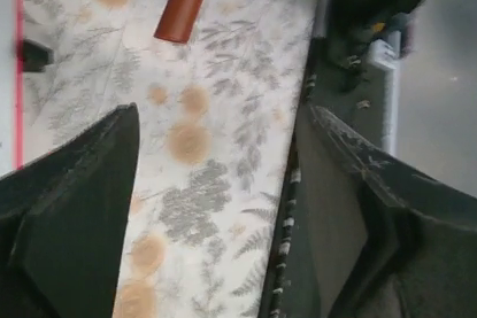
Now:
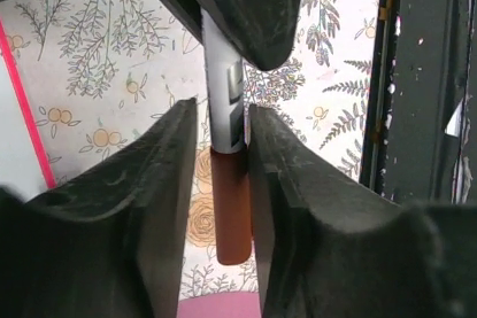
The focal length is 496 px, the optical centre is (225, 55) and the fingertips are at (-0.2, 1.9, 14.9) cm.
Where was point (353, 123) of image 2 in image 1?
[261, 243]
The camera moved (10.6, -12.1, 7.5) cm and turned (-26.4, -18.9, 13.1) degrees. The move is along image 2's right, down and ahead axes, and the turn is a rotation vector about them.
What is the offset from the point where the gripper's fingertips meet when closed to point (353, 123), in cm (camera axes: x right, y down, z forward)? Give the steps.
In image 1: (261, 243)
Lens distortion: small
Corrected for the turn = (261, 243) rotated by (26.4, 18.9, -13.1) degrees = (448, -21)
Parallax in y = -21 - 123 = -144 px
Pixels from centre = -21 - 55 = -76 px
Depth = (focal length * move down - pixels from centre * move ahead) / parallax = (496 * (-12.1) - (-76) * 7.5) / (-144) = (-6001.6 - (-570)) / (-144) = -5431.6 / (-144) = 37.7 cm
Right of the camera = (x - centre x) * depth / focal length = (353 - 225) * 37.7 / 496 = 9.7 cm
Down from the camera = (y - centre y) * depth / focal length = (123 - 55) * 37.7 / 496 = 5.2 cm
Offset = (right, down, depth) - fingertips = (9.7, 5.2, 37.7) - (-0.2, 1.9, 14.9) = (9.9, 3.3, 22.8) cm
Would closing now pinch that exact spot? no
